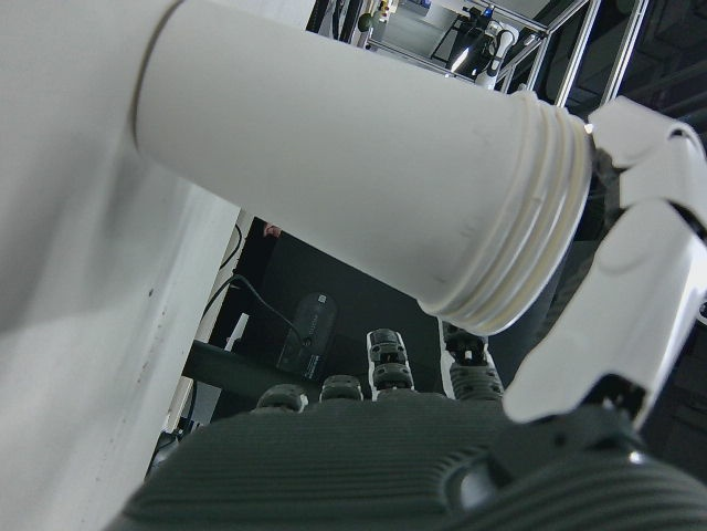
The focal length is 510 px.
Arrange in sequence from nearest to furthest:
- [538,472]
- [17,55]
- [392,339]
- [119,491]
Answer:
[538,472] < [17,55] < [392,339] < [119,491]

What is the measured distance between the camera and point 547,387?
7.5 centimetres

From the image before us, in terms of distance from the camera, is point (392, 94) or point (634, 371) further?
point (392, 94)

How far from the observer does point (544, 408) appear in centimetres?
7.3

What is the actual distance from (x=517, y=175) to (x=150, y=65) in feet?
0.332

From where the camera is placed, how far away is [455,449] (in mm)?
79

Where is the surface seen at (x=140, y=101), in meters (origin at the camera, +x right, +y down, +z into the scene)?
(-0.059, -0.046, 0.141)

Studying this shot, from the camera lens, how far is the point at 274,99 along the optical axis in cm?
13.5

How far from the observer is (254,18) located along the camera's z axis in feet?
0.481

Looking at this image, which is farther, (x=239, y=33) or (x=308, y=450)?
(x=239, y=33)

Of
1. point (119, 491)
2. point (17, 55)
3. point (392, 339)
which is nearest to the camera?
point (17, 55)

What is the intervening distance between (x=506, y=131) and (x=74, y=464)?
0.201 metres

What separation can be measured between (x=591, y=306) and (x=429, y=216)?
0.061 m

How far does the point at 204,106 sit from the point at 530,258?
95mm

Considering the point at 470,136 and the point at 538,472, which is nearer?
the point at 538,472

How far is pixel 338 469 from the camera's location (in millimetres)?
76

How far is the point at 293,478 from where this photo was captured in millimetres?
75

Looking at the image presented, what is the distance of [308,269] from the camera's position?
1.898ft

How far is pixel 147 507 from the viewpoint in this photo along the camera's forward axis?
0.240 ft

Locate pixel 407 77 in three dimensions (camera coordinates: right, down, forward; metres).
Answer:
(0.014, -0.052, 0.140)

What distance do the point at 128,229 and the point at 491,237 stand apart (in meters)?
0.118

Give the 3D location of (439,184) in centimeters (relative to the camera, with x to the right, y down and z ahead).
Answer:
(2.1, -2.2, 13.0)

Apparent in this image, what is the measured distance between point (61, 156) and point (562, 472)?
0.117 meters
